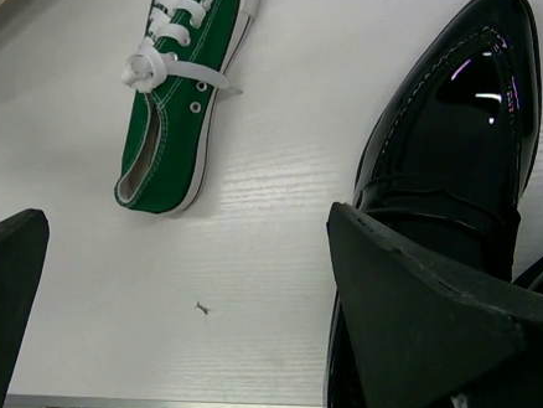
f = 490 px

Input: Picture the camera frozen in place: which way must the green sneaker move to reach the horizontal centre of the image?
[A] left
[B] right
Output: [B]
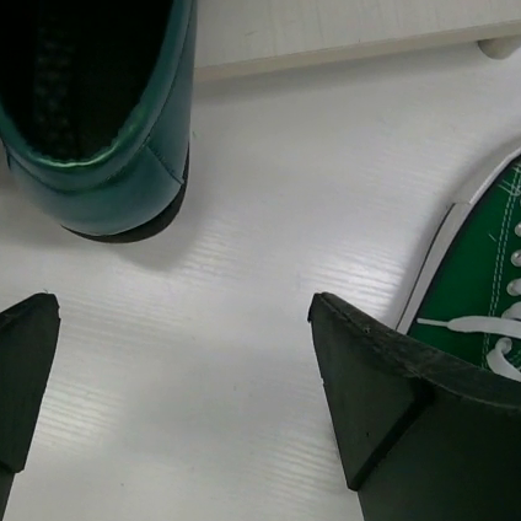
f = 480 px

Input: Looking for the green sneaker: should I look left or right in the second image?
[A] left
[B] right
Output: [B]
